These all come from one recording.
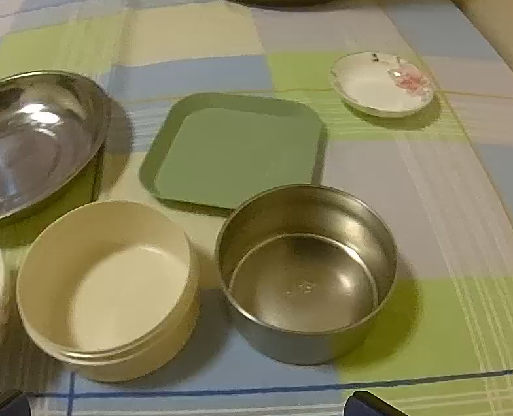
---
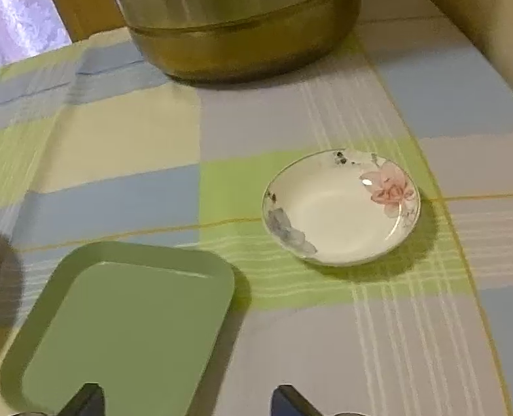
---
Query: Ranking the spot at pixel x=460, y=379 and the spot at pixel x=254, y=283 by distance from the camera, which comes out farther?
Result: The spot at pixel x=254, y=283.
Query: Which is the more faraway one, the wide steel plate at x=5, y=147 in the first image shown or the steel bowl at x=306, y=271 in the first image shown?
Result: The wide steel plate.
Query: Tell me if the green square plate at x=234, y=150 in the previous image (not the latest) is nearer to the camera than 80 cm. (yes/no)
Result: Yes.
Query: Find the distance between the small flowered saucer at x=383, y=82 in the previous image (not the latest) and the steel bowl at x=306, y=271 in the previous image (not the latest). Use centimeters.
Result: Around 24.9 cm.
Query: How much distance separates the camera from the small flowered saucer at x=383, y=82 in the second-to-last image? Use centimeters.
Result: Around 49.2 cm.
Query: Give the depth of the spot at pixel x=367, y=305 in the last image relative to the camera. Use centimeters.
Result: Around 28.4 cm.
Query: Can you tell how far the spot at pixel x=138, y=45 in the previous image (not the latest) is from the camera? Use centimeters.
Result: Around 56.1 cm.
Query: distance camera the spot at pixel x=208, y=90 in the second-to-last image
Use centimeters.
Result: Around 49.2 cm.
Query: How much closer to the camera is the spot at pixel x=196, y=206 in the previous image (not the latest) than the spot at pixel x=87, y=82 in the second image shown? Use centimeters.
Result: 17.6 cm.
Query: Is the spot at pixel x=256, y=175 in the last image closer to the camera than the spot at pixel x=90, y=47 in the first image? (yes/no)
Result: Yes.
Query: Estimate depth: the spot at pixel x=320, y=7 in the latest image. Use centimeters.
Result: Around 43.4 cm.
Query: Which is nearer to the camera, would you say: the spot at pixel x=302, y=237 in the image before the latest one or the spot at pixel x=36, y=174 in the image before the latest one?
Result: The spot at pixel x=302, y=237 in the image before the latest one.
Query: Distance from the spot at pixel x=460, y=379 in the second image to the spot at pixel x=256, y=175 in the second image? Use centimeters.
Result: Around 21.8 cm.
